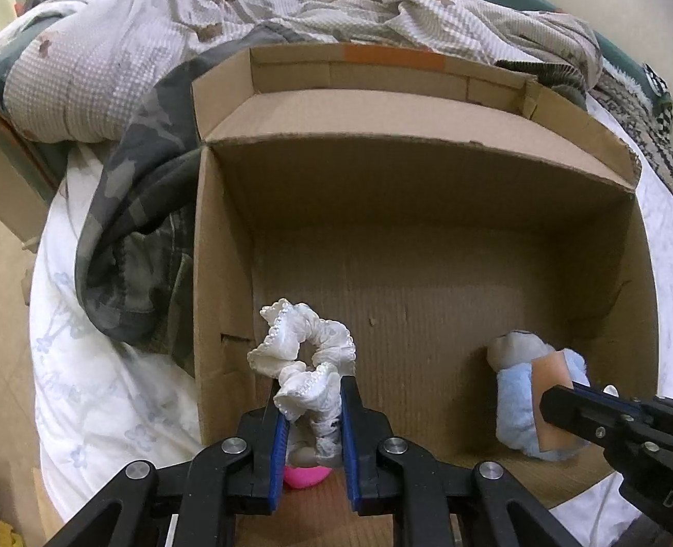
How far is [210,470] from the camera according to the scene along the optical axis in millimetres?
62

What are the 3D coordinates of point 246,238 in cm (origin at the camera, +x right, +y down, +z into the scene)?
(-5.9, -2.4, 20.3)

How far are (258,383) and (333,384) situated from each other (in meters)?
0.112

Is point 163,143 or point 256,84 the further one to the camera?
point 256,84

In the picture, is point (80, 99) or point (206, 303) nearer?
point (206, 303)

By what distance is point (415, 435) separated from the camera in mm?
196

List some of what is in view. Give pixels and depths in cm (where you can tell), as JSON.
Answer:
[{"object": "white frilly scrunchie", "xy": [301, 348]}, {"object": "thin beige sponge wedge", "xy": [552, 379], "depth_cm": 12.7}, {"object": "camouflage garment", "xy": [136, 239], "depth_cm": 19.5}, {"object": "fluffy light-blue plush", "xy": [518, 404], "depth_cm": 17.1}, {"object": "open cardboard box", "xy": [420, 167], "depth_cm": 15.4}]

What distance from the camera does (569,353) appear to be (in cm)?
16.9

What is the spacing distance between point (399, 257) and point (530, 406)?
0.142 m

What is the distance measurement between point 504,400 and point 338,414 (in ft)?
0.462

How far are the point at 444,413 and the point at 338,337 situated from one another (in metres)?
0.131

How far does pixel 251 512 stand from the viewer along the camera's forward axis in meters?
0.061

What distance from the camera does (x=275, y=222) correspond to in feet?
0.709

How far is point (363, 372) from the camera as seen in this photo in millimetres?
206

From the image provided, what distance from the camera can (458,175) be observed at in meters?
0.162

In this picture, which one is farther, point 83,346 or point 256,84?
point 256,84

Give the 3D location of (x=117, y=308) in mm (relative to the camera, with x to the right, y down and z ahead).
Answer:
(-153, 22, 184)

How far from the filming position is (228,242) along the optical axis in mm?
154
